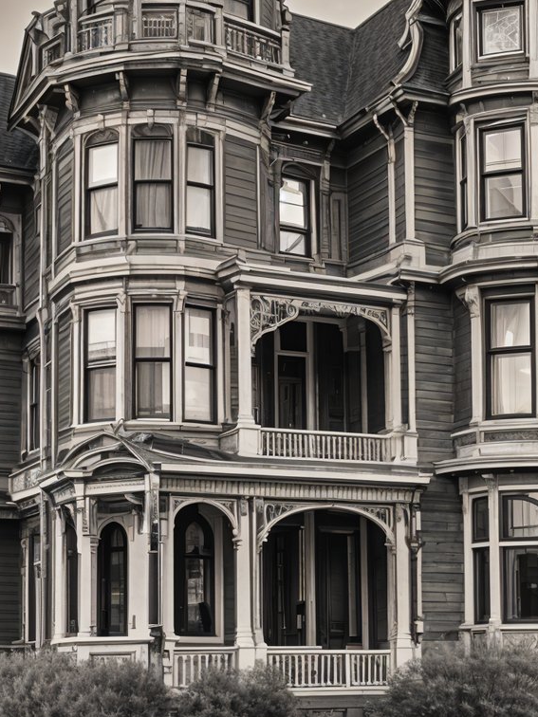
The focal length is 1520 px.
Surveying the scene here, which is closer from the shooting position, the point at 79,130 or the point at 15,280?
the point at 79,130

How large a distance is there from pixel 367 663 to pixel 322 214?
972cm

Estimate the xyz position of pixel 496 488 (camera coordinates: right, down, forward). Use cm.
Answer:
(429, 246, 2870)

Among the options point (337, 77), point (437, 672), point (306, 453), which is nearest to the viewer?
point (437, 672)

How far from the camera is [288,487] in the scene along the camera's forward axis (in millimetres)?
27304

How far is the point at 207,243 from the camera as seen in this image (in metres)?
28.7

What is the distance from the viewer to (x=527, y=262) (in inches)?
1130

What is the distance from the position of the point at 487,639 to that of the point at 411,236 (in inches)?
310

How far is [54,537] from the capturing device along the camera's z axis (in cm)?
2987

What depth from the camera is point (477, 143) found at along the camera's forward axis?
97.5 ft

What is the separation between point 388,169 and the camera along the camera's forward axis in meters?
30.8

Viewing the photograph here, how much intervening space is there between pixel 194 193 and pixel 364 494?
6.55 metres

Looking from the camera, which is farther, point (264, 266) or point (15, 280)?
point (15, 280)

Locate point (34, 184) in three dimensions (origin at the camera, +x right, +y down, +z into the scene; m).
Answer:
(-5.26, -3.91, 34.15)

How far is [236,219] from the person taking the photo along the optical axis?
2944cm

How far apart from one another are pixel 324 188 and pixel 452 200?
9.88ft

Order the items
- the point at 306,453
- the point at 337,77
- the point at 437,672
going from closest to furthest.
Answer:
the point at 437,672, the point at 306,453, the point at 337,77

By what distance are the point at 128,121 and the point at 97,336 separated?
4094 mm

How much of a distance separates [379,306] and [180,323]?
158 inches

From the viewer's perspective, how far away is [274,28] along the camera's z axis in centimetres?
3058

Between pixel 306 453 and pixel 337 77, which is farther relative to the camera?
pixel 337 77

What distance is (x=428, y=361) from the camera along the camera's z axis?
29.7 m

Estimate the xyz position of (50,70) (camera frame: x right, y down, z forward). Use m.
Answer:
(-4.21, -5.56, 29.33)
